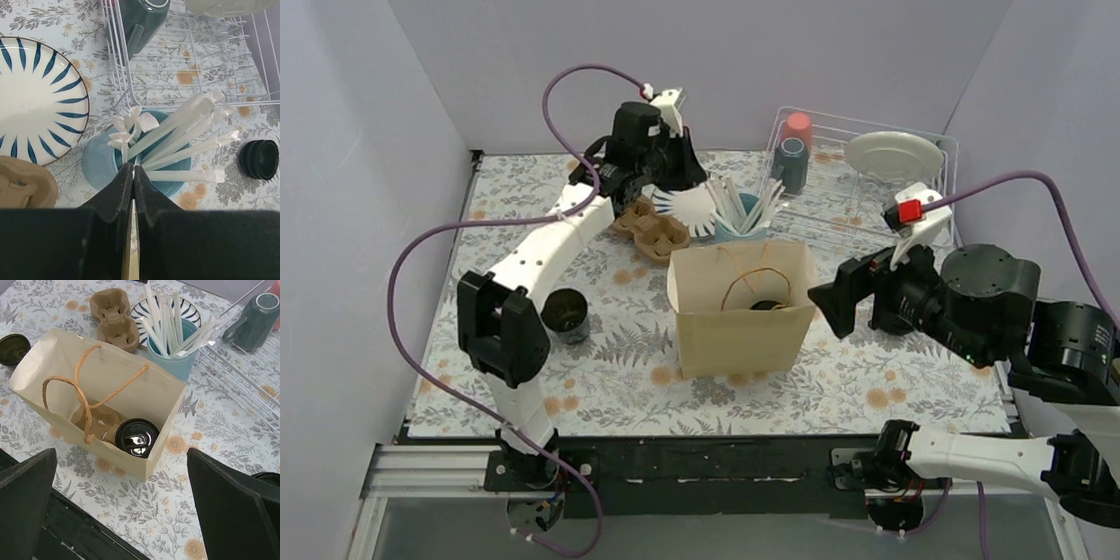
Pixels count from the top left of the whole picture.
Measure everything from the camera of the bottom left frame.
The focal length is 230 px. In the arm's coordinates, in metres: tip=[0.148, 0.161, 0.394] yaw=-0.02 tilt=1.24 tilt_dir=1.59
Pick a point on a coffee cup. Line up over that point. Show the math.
Coffee cup: at (136, 438)
Where the gripper would land: (139, 495)
Gap right in the picture ≈ 0.000 m
Gap up in the picture ≈ 0.093 m
Picture right, in the arm's axes = (cos(yaw), sin(yaw)) = (cos(-0.02), sin(-0.02)) = (1.000, -0.020)
Picture up, in the arm's axes = (-sin(yaw), cos(yaw)) = (0.020, 1.000)
Move = gap right * picture right + gap up * picture up = 0.000 * (1.000, -0.020) + 0.093 * (0.020, 1.000) = (0.002, 0.093) m
New position = tip + move = (0.148, 0.161) + (0.002, 0.093) = (0.150, 0.254) m
Length of the move = sqrt(0.002^2 + 0.093^2) = 0.093 m
Already lined up (within 0.02 m)? 0.093 >= 0.02, so no
